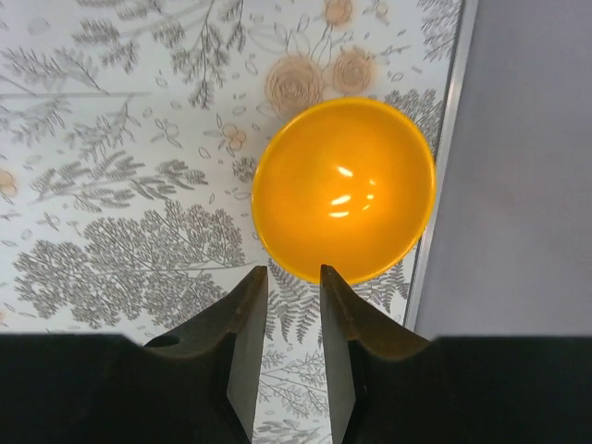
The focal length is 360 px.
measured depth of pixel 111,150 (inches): 9.0
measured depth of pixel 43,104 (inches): 8.4
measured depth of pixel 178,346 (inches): 2.7
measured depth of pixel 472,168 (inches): 11.1
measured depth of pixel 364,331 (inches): 3.2
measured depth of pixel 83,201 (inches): 9.3
